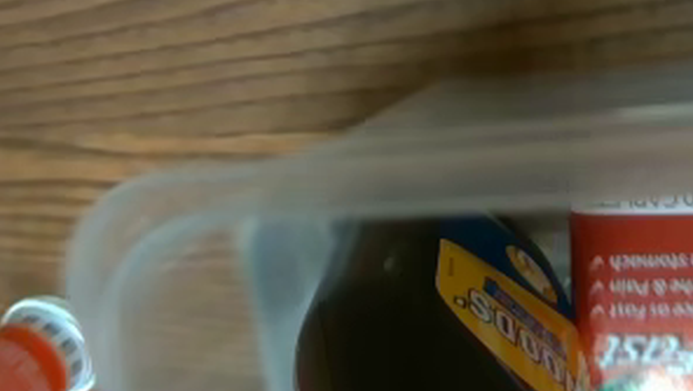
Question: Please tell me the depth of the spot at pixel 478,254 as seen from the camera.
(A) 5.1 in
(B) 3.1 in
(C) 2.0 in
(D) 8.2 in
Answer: A

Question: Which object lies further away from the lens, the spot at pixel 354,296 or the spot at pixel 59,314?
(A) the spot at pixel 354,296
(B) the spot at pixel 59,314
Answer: B

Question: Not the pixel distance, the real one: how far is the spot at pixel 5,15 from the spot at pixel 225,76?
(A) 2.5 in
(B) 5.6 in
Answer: A

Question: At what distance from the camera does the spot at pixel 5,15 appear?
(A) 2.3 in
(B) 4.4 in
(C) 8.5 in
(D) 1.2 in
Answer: C

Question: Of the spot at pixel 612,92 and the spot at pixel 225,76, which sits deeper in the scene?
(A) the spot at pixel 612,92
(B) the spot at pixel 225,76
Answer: B

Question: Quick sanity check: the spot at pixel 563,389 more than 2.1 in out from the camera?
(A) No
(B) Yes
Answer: B

